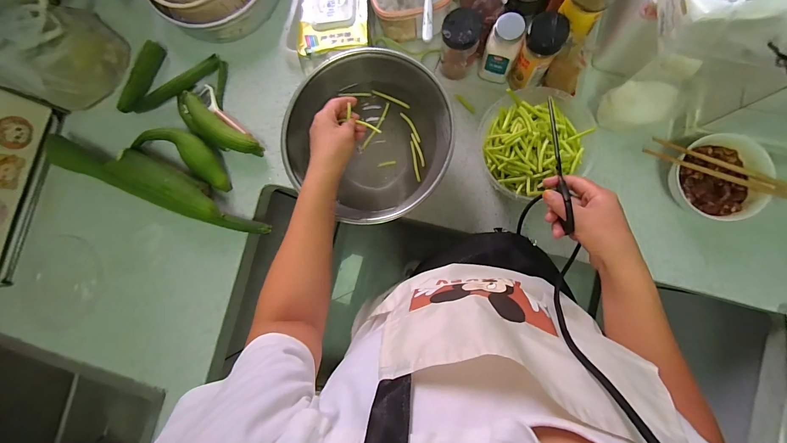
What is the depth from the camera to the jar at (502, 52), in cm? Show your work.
Edge pixels: (517, 13), (488, 81)
Real span across the line of sight: about 11.9 cm
Span in the image = sqrt((517 - 488)^2 + (81 - 13)^2) = 74 px
Focal length: about 340 px
Distance = focal length * real span / span in the image = 340 * 11.9 / 74 = 54.7 cm
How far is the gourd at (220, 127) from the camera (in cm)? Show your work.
Edge pixels: (180, 95), (262, 156)
Real span across the line of sight: about 18.8 cm
Span in the image = sqrt((262 - 180)^2 + (156 - 95)^2) = 102 px
Distance = focal length * real span / span in the image = 340 * 18.8 / 102 = 62.7 cm
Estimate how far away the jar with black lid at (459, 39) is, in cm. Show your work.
Edge pixels: (466, 7), (450, 79)
Real span across the line of sight: about 12.3 cm
Span in the image = sqrt((466 - 450)^2 + (79 - 7)^2) = 74 px
Distance = focal length * real span / span in the image = 340 * 12.3 / 74 = 56.5 cm
